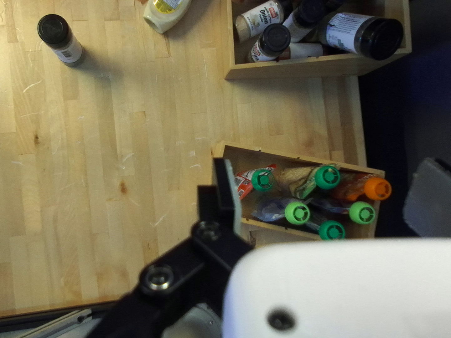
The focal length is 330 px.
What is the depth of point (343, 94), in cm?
62.8
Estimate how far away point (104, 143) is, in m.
0.588
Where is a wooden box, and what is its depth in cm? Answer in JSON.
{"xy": [342, 65], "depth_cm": 55.6}
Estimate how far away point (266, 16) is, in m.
0.561
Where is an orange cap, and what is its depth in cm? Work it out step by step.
Location: (377, 187)
Edge pixels: (364, 188), (391, 188)
Size in the image = 391 − 364 = 27 px
True size ≈ 3.6 cm
Distance = focal length × true size / size in the image = 330 × 3.6 / 27 = 44.0 cm
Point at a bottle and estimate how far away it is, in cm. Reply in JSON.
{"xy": [367, 35], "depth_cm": 45.3}
